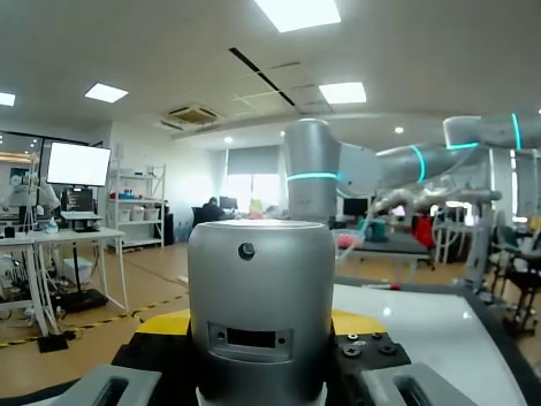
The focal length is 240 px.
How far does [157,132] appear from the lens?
4867mm

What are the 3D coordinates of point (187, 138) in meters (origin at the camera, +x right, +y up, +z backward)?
(-1.880, 1.466, -5.162)

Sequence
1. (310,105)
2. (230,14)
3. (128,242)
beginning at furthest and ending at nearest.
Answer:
1. (128,242)
2. (310,105)
3. (230,14)

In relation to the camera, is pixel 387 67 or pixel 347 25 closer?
pixel 347 25

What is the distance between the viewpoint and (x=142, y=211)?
4361mm

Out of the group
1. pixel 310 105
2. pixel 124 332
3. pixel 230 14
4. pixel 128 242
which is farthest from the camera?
pixel 128 242

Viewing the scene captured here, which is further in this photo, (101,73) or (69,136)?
(69,136)

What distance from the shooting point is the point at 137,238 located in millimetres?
4466

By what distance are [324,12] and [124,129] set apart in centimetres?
437.5

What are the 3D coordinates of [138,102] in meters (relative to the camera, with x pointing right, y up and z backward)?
(-2.175, 1.677, -3.378)

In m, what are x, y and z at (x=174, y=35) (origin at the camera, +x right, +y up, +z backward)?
(-0.942, 1.679, -1.862)

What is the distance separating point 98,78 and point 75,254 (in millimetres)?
2364

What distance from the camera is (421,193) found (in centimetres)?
147.1

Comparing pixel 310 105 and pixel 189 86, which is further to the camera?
pixel 310 105

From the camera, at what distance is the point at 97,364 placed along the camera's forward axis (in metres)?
0.964

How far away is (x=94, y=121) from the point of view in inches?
152.31

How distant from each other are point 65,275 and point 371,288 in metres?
3.063

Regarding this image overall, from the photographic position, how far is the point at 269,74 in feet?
9.088

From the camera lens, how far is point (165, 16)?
1567 millimetres

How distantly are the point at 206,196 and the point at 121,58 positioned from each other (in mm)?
4197

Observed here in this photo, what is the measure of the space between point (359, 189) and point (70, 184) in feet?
7.289

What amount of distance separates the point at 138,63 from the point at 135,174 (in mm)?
2523

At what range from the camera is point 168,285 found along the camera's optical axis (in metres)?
2.610
